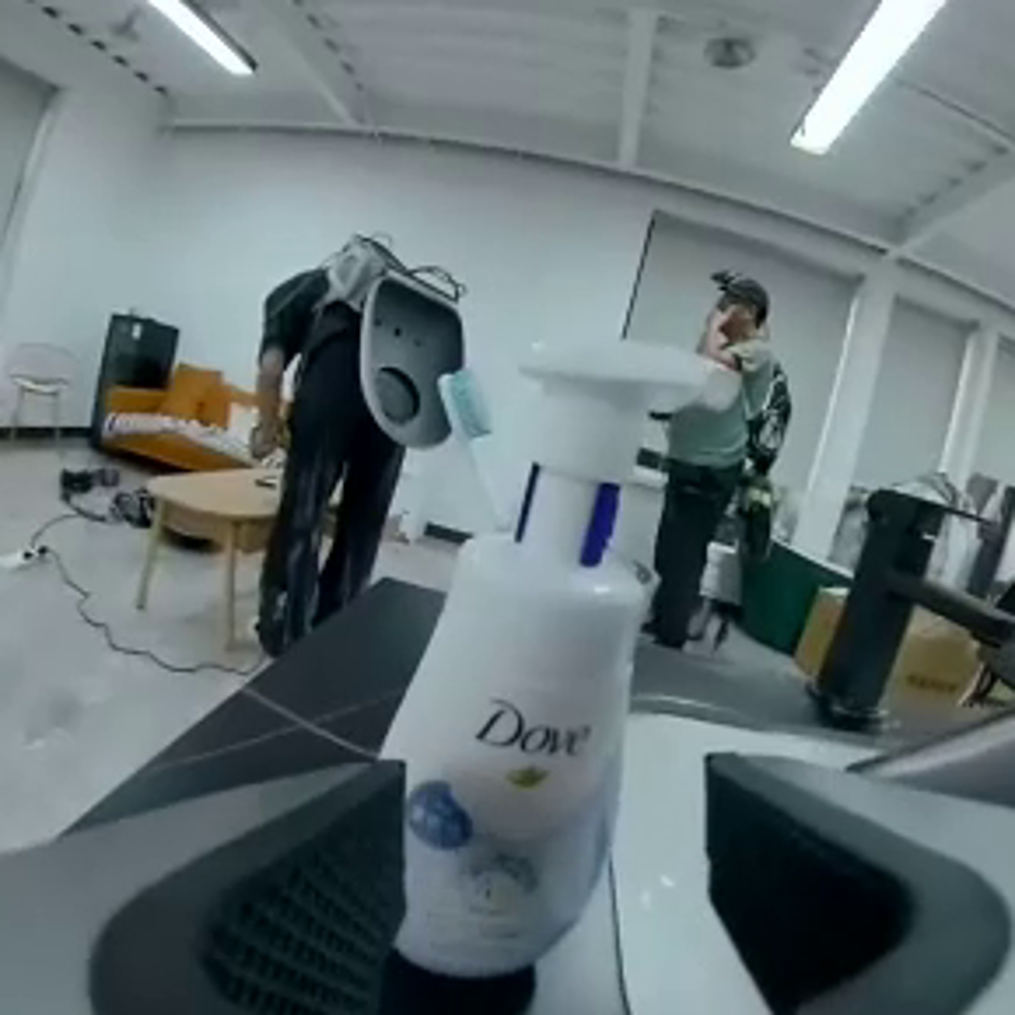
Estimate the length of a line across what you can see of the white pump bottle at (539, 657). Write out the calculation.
Real span ≈ 4.4 cm
Opposite edges: (436, 633), (630, 679)
Apparent span = √((630 − 436)² + (679 − 633)²) = 199 px
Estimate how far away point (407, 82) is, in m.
2.794
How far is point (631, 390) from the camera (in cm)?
10.9
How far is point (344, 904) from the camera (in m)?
0.064
